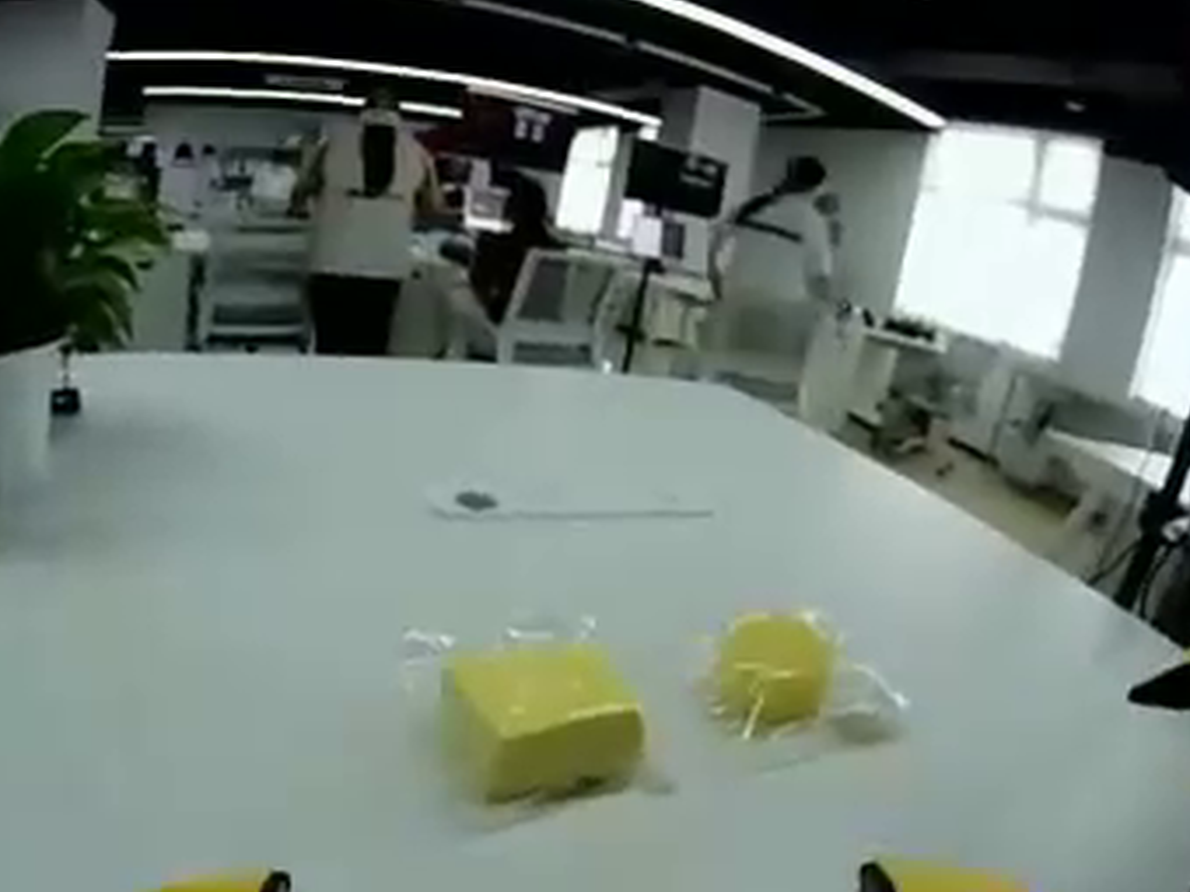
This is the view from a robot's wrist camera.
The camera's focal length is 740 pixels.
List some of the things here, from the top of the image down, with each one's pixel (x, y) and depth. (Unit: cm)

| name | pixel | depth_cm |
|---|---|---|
| computer monitor | [509, 134] | 323.4 |
| computer monitor | [670, 180] | 361.6 |
| white office chair | [250, 295] | 279.6 |
| white office chair | [565, 306] | 289.1 |
| white office chair | [757, 344] | 336.7 |
| yellow block | [771, 669] | 43.8 |
| yellow block | [533, 718] | 34.8 |

